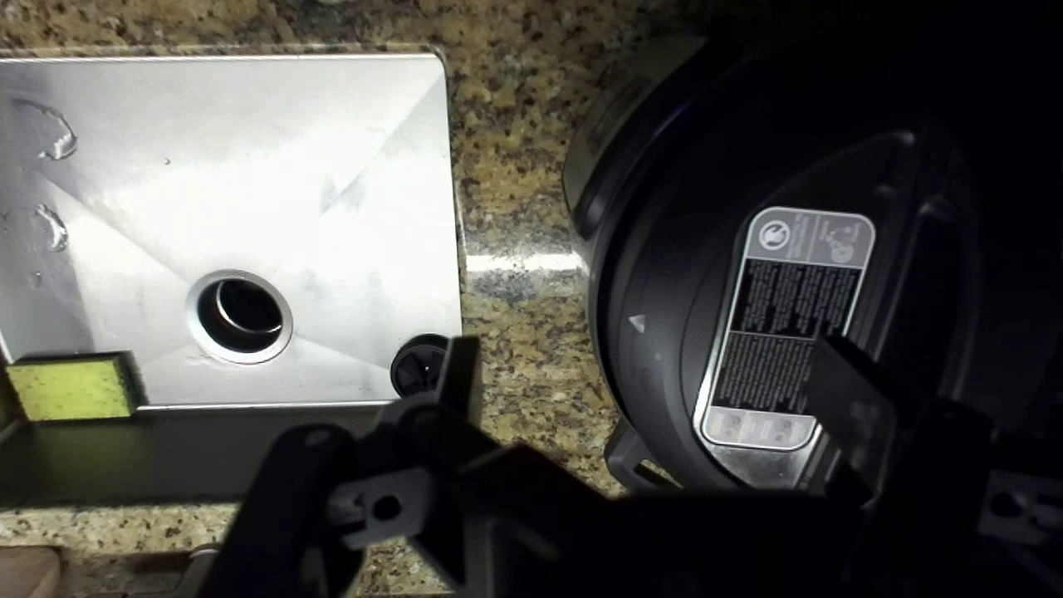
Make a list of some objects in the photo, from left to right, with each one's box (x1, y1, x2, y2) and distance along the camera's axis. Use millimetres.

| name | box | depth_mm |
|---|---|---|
| stainless steel sink | [0, 54, 461, 409] | 629 |
| yellow sponge | [7, 354, 133, 421] | 676 |
| black pressure cooker | [563, 18, 1063, 489] | 218 |

